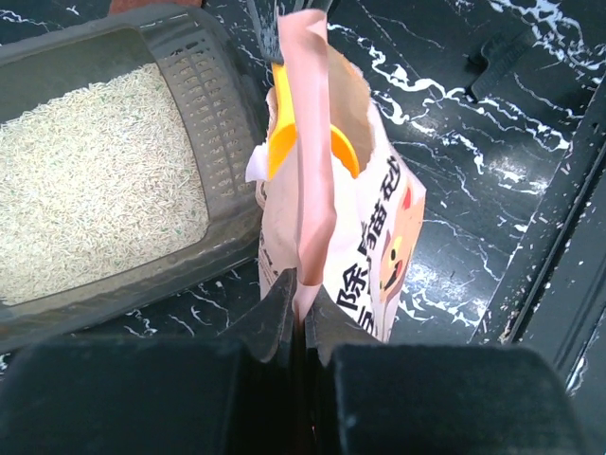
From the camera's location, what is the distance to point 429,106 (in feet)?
1.340

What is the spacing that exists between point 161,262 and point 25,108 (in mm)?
257

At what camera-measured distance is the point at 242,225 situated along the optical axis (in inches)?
11.97

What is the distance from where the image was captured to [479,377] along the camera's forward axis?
32 millimetres

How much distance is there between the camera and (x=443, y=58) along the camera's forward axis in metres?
0.414

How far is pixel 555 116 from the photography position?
406 millimetres

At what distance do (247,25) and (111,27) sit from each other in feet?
0.506

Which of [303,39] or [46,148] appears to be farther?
[46,148]

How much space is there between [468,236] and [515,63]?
20.5 centimetres

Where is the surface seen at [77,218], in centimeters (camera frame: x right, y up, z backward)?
(-23.4, 1.3, -37.8)

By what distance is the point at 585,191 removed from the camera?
406 mm

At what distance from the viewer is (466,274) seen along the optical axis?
390 millimetres

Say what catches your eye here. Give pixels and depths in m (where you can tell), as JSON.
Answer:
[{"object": "pink bag", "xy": [379, 237]}, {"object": "yellow scoop", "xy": [283, 133], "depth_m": 0.210}, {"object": "litter box", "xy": [209, 123], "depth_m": 0.327}]

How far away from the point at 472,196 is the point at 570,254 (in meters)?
0.119

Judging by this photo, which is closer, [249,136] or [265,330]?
[265,330]

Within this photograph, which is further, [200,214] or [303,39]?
[200,214]

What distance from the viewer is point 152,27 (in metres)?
0.327

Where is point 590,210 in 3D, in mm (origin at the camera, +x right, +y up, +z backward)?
(308, 22, -393)
